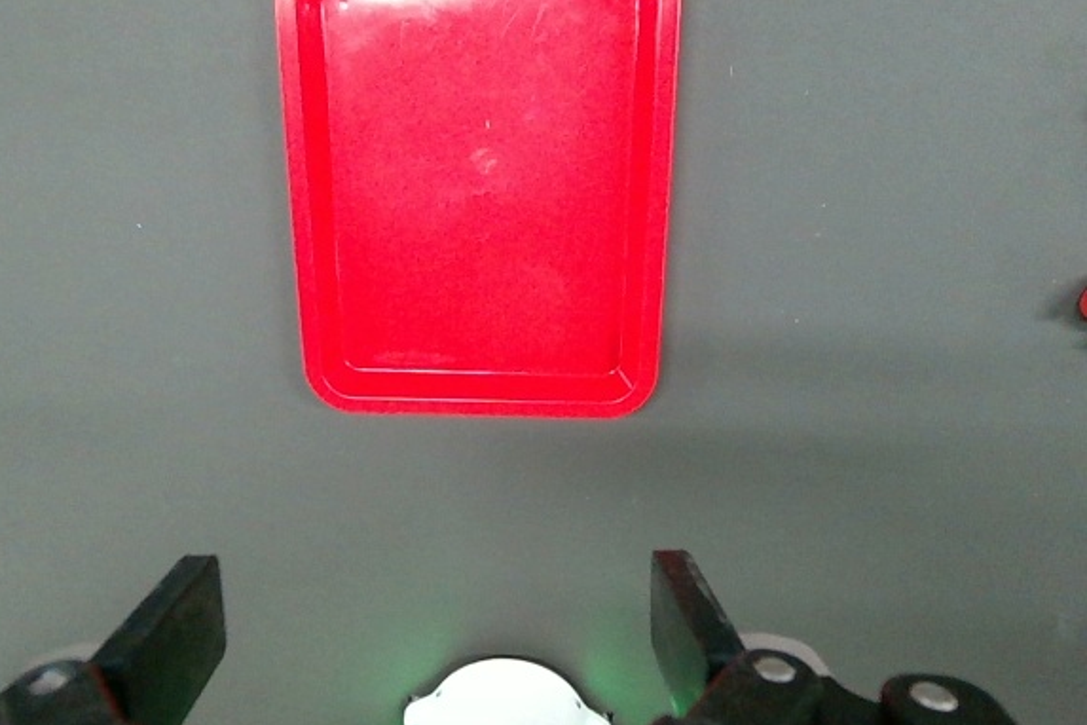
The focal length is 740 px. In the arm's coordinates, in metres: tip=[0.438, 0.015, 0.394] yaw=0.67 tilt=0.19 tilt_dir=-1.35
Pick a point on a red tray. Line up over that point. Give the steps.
Red tray: at (482, 173)
Spot straight below the gripper: (517, 267)
Error right in the picture ≈ -0.024 m
Error up in the picture ≈ 0.069 m
Picture right, in the arm's axes = (cos(yaw), sin(yaw)) = (cos(0.67), sin(0.67)) = (0.784, 0.621)
Picture up, in the arm's axes = (-sin(yaw), cos(yaw)) = (-0.621, 0.784)
Move = error right · picture right + error up · picture up = -0.024 · (0.784, 0.621) + 0.069 · (-0.621, 0.784) = (-0.062, 0.039) m
Goal = tip + move = (0.438, 0.015) + (-0.062, 0.039) = (0.376, 0.054) m
Distance to move = √((-0.062)² + 0.039²) = 0.073 m
Lined up already (within 0.02 m)? 0.073 ≥ 0.02, so no
